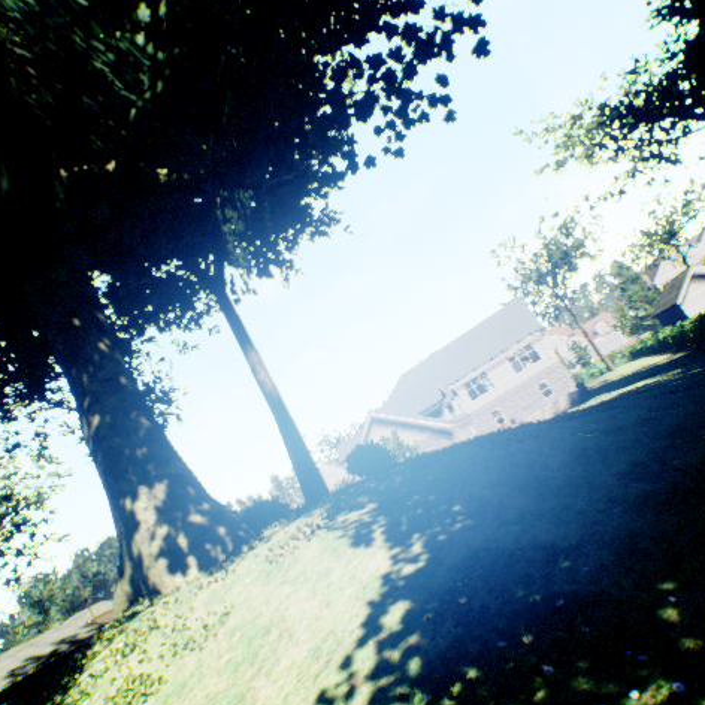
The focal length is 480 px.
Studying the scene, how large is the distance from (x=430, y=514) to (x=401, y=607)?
102 inches

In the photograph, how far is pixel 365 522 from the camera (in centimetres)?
945

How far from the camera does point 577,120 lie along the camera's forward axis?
29.0 metres

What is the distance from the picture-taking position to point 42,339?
23.9 metres

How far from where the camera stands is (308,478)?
16.5 m

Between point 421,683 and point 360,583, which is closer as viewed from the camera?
point 421,683

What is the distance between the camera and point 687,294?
147 feet

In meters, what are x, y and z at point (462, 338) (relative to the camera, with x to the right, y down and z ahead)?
(12.11, -1.35, 52.39)

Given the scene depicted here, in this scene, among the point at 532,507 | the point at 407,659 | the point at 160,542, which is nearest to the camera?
the point at 407,659

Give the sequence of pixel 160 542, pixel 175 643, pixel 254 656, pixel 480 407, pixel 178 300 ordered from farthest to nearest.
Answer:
1. pixel 480 407
2. pixel 178 300
3. pixel 160 542
4. pixel 175 643
5. pixel 254 656

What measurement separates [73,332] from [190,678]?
32.5 feet

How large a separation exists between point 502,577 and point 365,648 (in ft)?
6.01

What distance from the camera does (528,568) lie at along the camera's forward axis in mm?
5498

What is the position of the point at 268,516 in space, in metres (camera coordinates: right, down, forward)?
(-2.65, 5.22, 14.89)

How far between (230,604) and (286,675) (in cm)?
335

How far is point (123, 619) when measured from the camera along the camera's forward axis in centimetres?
1206

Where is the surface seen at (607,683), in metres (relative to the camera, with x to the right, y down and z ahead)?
(1.79, 2.34, 3.20)

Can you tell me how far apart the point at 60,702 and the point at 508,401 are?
139ft

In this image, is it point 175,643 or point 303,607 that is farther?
point 175,643

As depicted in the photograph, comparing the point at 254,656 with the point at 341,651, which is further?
the point at 254,656

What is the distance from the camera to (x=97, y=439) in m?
12.8

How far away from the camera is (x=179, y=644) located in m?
8.26

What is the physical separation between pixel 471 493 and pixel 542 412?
2936cm
